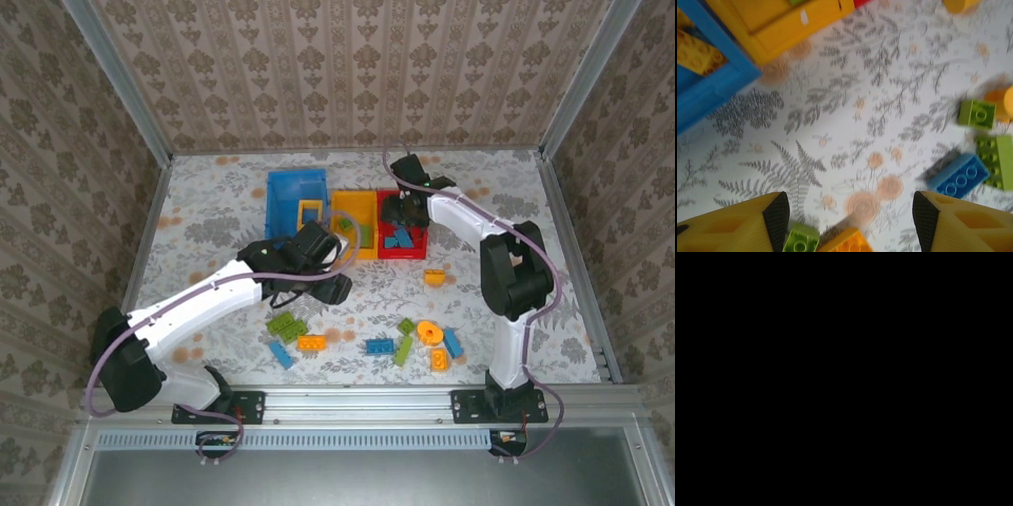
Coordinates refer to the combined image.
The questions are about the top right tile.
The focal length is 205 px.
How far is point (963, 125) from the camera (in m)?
0.245
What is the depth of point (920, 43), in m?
0.255
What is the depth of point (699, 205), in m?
0.224
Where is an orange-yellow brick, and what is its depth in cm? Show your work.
Position in the image: (695, 52)
Edge pixels: (689, 69), (703, 42)
Size in pixels = √((703 - 689)² + (69 - 42)²) = 30 px
Physical size ≈ 3.2 cm
Depth = focal length × physical size / size in pixels = 205 × 3.2 / 30 = 21.9 cm
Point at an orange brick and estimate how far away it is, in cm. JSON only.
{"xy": [845, 243], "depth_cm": 22.1}
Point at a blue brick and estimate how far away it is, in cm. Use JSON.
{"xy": [958, 176], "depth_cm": 23.3}
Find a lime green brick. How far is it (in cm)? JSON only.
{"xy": [801, 239], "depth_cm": 21.6}
